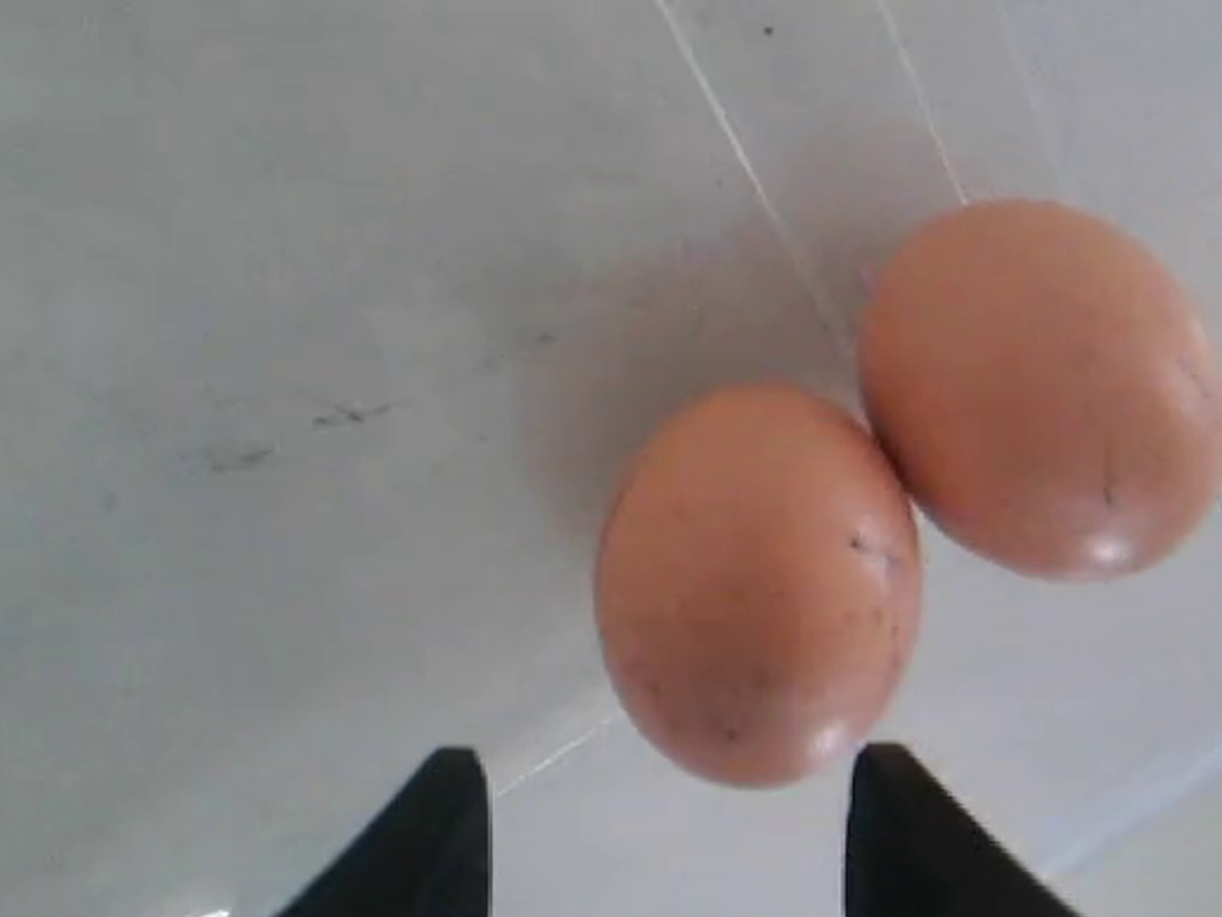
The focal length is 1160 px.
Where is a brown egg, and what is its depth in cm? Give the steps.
Position in the image: (1047, 404)
Opposite edges: (945, 214), (1146, 566)
Size in the image = √((1146 - 945)² + (566 - 214)²) = 405 px
Real size ≈ 5.0 cm
Distance from the camera = focal length · real size / size in the image = 1160 · 5.0 / 405 = 14.3 cm
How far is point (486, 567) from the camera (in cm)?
17.3
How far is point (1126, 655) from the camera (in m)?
0.225
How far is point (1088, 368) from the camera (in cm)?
13.5
